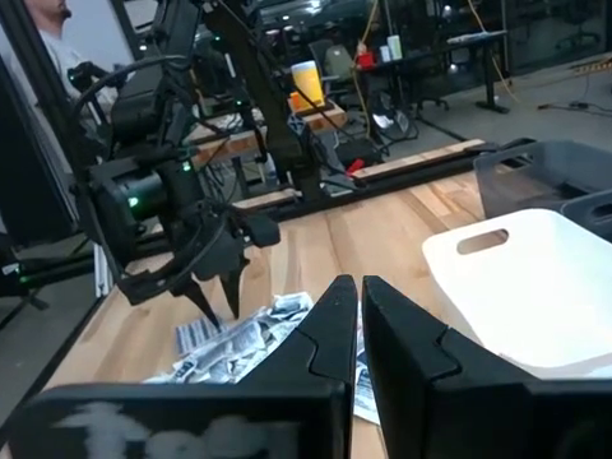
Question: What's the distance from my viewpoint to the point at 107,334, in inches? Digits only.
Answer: 22.2

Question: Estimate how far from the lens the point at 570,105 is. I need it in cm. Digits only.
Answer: 347.8

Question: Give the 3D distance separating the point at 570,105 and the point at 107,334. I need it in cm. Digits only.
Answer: 407.9

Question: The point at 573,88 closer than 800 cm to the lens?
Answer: Yes

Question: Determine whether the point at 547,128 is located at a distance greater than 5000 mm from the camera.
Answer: No

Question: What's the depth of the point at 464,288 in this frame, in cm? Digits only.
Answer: 43.1

